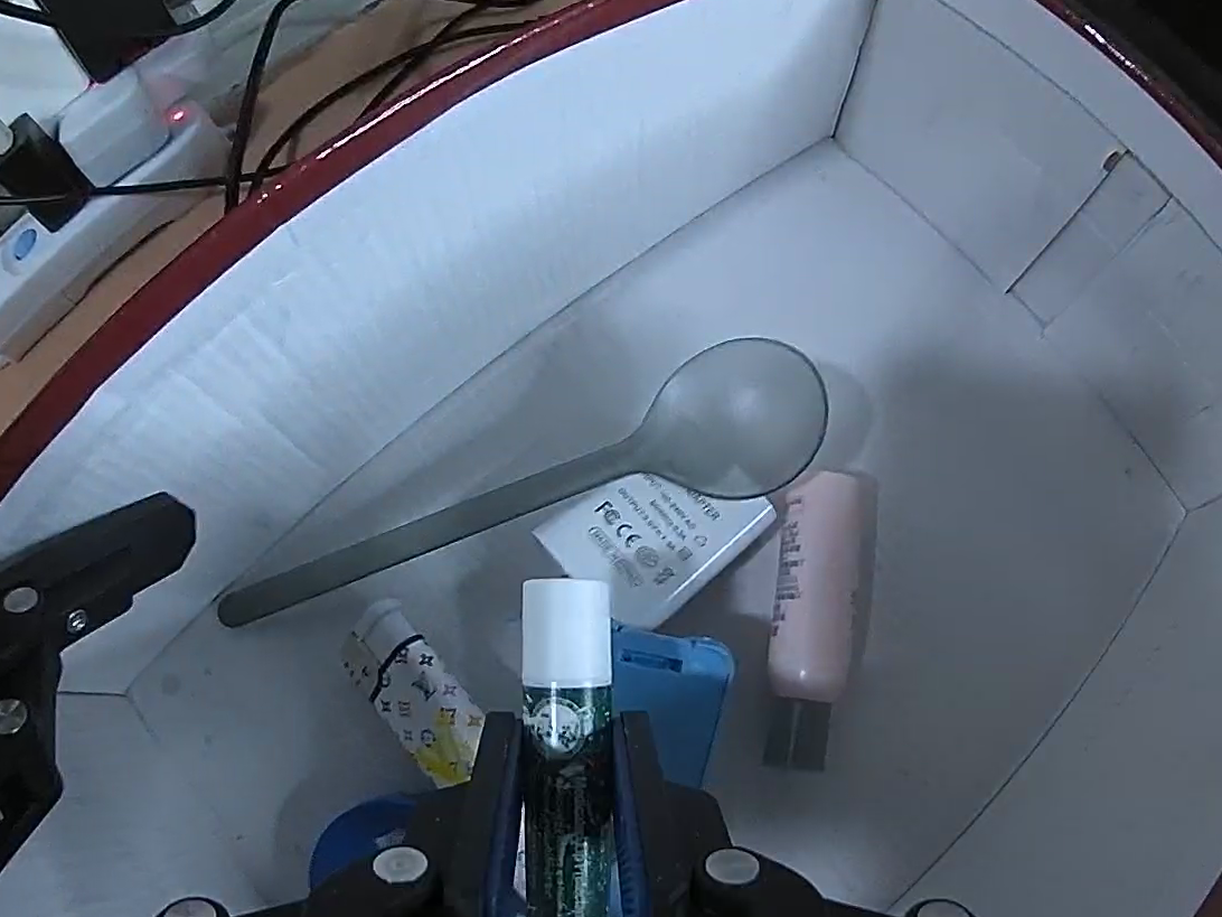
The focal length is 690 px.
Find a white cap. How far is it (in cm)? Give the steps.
Location: (564, 614)
Edge pixels: (566, 578), (566, 685)
Size in the image = 685 - 578 = 107 px
Real size: about 1.8 cm
Distance = focal length * real size / size in the image = 690 * 1.8 / 107 = 11.6 cm
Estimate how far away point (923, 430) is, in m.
0.18
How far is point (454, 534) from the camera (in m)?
0.17
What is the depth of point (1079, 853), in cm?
14.7
